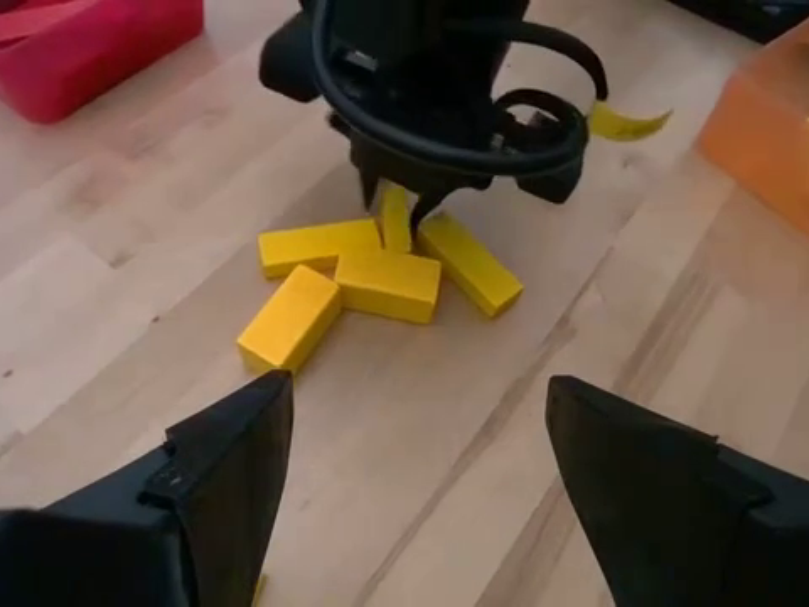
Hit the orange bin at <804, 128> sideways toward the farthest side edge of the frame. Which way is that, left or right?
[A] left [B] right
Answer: A
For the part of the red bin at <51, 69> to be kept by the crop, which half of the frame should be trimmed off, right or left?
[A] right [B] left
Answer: A
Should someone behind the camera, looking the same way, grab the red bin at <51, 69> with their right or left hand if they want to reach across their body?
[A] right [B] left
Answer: A
